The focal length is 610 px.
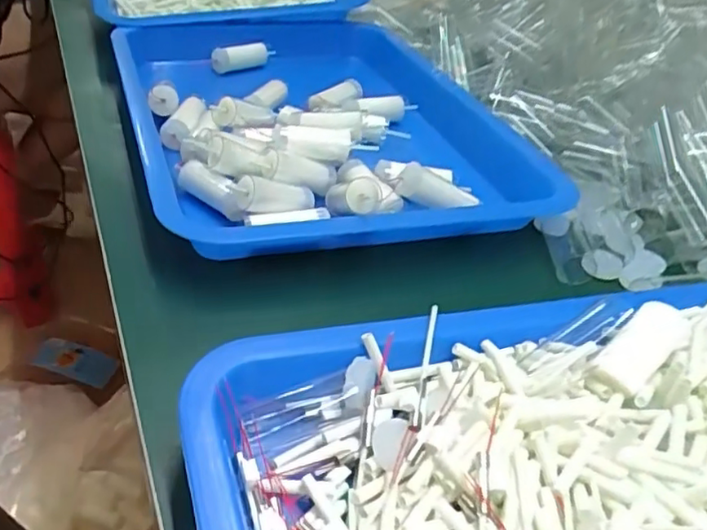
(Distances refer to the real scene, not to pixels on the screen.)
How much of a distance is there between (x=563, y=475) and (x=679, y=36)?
1.333ft

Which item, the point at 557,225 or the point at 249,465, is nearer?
the point at 249,465

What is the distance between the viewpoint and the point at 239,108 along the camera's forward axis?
1.352 ft

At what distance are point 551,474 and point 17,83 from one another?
1027 millimetres

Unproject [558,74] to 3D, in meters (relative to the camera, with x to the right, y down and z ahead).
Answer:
(0.168, -0.160, 0.554)

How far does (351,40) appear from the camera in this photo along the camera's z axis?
597mm

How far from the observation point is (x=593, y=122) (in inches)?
19.57

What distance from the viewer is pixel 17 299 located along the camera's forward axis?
3.699ft

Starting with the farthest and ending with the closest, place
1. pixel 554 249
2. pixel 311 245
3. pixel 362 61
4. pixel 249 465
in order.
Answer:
pixel 362 61, pixel 554 249, pixel 311 245, pixel 249 465

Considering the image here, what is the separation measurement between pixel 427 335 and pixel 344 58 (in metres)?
0.403

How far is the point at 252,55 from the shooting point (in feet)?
1.776

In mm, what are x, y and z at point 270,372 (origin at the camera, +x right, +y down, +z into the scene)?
(-34, 44, 247)

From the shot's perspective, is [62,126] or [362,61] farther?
[62,126]

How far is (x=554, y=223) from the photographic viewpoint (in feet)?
1.392

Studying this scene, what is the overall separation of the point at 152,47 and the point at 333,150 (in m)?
0.244

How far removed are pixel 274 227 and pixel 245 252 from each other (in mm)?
25

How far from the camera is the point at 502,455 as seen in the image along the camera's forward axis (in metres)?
0.239

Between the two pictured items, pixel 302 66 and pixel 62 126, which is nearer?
pixel 302 66

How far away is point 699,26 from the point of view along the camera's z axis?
507 millimetres

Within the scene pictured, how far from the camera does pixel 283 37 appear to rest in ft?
1.895

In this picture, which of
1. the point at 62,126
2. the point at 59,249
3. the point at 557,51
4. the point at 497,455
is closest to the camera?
the point at 497,455

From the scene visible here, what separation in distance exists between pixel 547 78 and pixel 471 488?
1.388ft

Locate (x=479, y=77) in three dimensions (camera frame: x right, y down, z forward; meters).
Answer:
(0.099, -0.152, 0.525)
